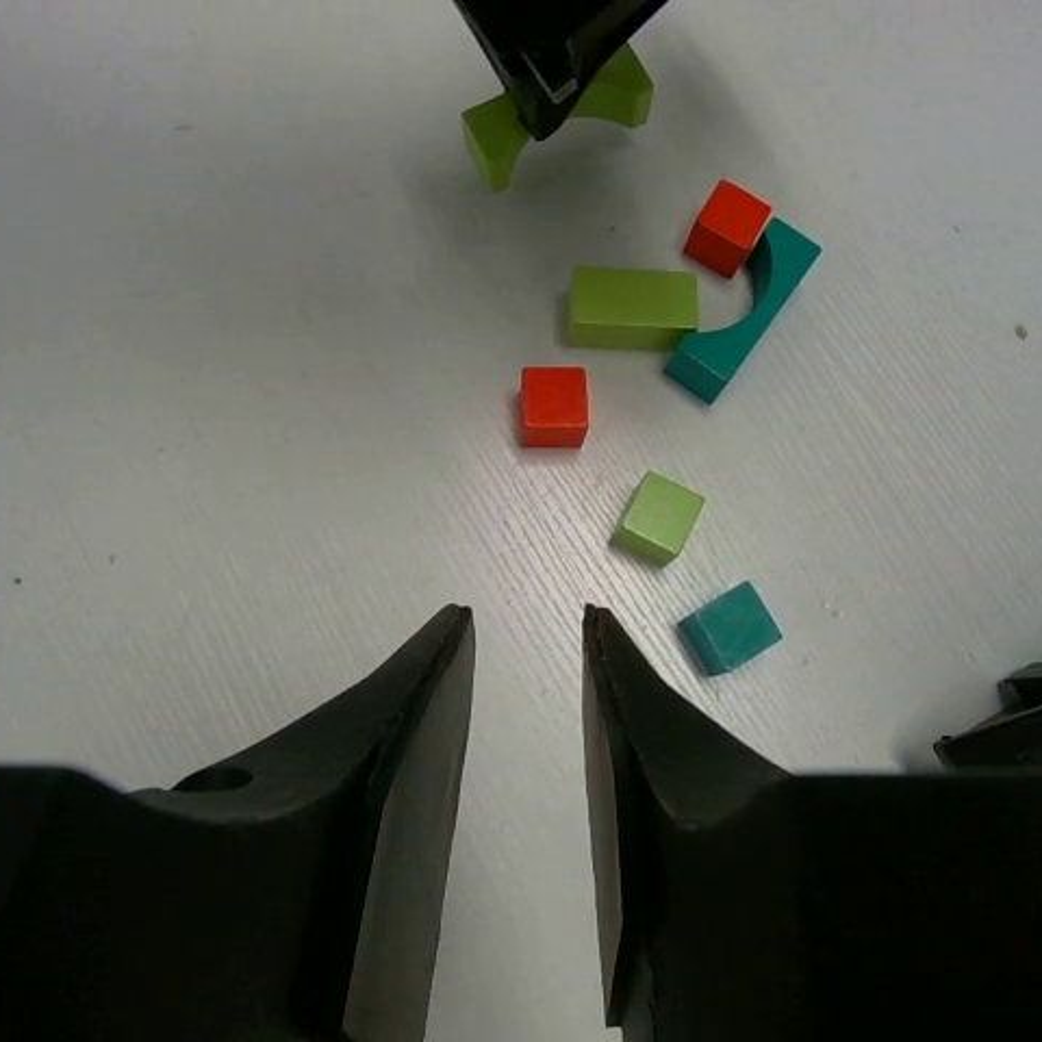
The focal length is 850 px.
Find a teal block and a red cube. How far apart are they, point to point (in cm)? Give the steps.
Teal block: at (728, 630), depth ~ 30.9 cm
Red cube: at (732, 218), depth ~ 34.7 cm
Offset in the image plane ~ 16.5 cm
Depth offset = 34.7 - 30.9 = 3.8 cm
Distance = sqrt(offset in the image plane**2 + depth offset**2) = sqrt(16.5**2 + 3.8**2) = 16.9 cm
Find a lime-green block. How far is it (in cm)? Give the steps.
Pixel: (637, 309)
Opposite edges: (569, 305), (697, 312)
Size in pixels = sqrt((697 - 569)**2 + (312 - 305)**2) = 128 px
Physical size ~ 5.1 cm
Distance from the camera = focal length * physical size / size in pixels = 850 * 5.1 / 128 = 33.9 cm
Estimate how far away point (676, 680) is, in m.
0.328
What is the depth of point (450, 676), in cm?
12.4
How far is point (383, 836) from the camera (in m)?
0.079
